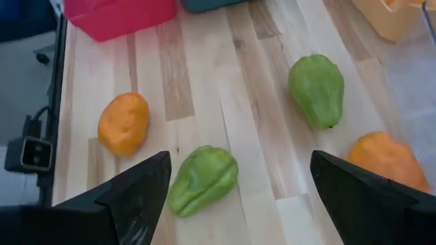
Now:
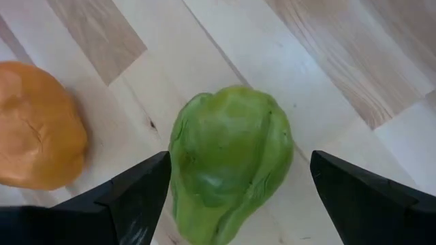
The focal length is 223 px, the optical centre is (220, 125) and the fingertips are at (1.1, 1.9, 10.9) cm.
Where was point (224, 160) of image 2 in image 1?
[205, 173]
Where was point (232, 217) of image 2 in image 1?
[196, 200]
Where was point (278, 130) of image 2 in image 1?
[231, 172]
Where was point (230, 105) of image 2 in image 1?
[218, 155]
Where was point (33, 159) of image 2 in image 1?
[123, 137]
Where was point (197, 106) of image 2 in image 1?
[204, 150]
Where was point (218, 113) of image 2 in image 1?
[212, 155]
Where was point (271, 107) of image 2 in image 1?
[232, 163]
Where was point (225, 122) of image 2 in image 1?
[212, 159]
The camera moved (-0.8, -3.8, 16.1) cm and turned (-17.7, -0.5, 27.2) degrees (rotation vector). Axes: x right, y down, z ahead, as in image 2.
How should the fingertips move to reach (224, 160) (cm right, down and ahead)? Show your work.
In image 1: (205, 173)
Lens distortion: small
With the camera's turn undone = (205, 173) rotated by (17.7, 0.5, -27.2) degrees = (214, 107)
Parallax in y = 107 - 160 = -53 px
Pixels from centre = 107 - 125 = -18 px
Depth = (focal length * move down - pixels from centre * move ahead) / parallax = (223 * (-3.8) - (-18) * 16.1) / (-53) = (-847.4 - (-289.8)) / (-53) = -557.6 / (-53) = 10.5 cm
Right of the camera = (x - centre x) * depth / focal length = (224 - 220) * 10.5 / 223 = 0.2 cm
Down from the camera = (y - centre y) * depth / focal length = (160 - 125) * 10.5 / 223 = 1.6 cm
Offset = (right, down, depth) - fingertips = (0.2, 1.6, 10.5) - (1.1, 1.9, 10.9) = (-0.9, -0.3, -0.4) cm
Would closing now pinch that exact spot? yes
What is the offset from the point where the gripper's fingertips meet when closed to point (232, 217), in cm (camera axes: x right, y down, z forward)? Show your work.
In image 1: (196, 200)
Lens distortion: small
With the camera's turn undone = (196, 200) rotated by (17.7, 0.5, -27.2) degrees = (218, 133)
Parallax in y = 133 - 217 = -84 px
Pixels from centre = 133 - 125 = 8 px
Depth = (focal length * move down - pixels from centre * move ahead) / parallax = (223 * (-3.8) - 8 * 16.1) / (-84) = (-847.4 - 128.8) / (-84) = -976.2 / (-84) = 11.6 cm
Right of the camera = (x - centre x) * depth / focal length = (232 - 220) * 11.6 / 223 = 0.6 cm
Down from the camera = (y - centre y) * depth / focal length = (217 - 125) * 11.6 / 223 = 4.8 cm
Offset = (right, down, depth) - fingertips = (0.6, 4.8, 11.6) - (1.1, 1.9, 10.9) = (-0.5, 2.9, 0.7) cm
Would closing now pinch that exact spot? no
